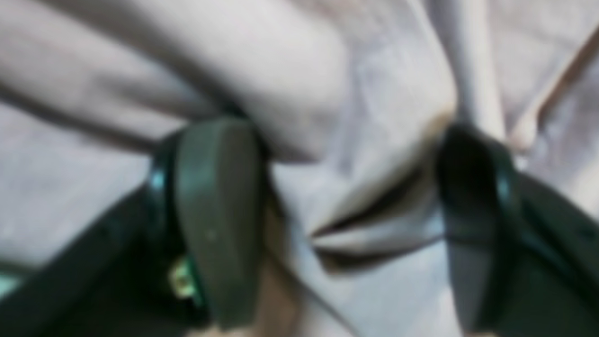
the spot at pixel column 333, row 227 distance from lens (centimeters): 10.1
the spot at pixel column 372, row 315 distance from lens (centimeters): 9.9
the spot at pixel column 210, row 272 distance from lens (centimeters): 8.6
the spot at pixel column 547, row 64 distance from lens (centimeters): 10.4
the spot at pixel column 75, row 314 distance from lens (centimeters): 6.6
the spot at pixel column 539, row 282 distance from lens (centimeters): 7.3
